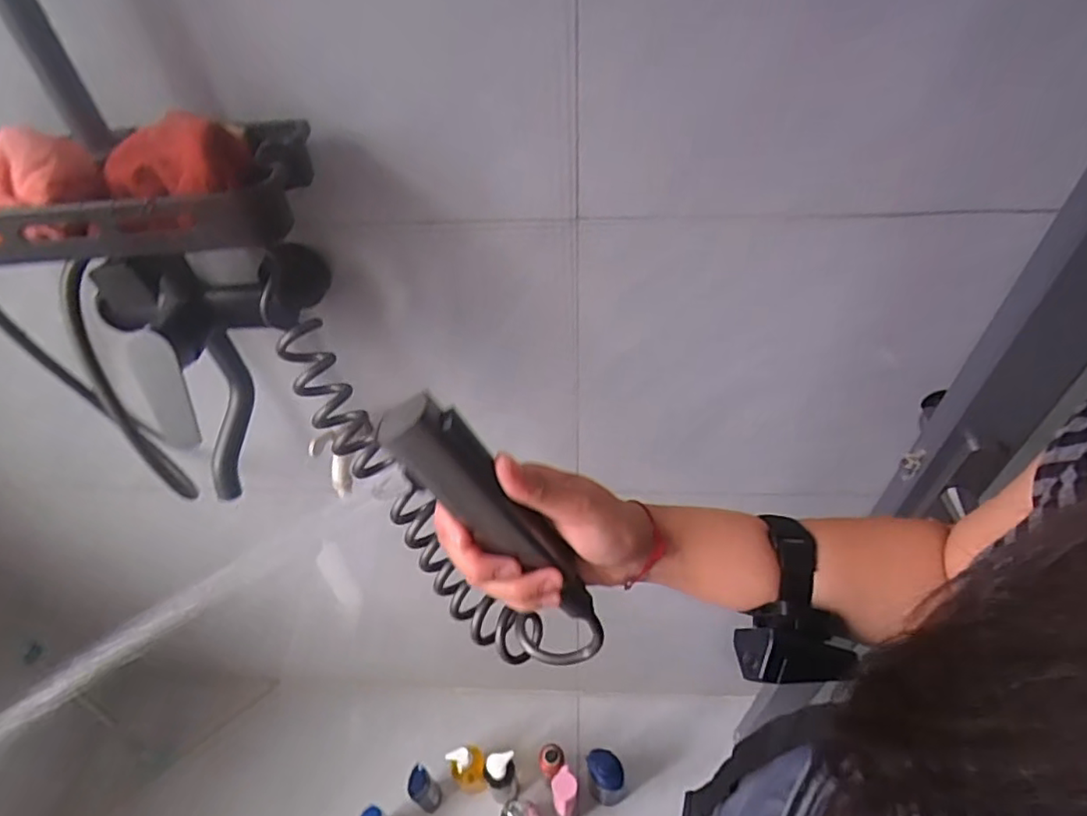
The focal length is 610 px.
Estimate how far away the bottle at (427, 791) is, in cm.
119.1
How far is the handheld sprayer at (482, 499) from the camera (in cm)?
33.8
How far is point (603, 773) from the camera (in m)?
1.139
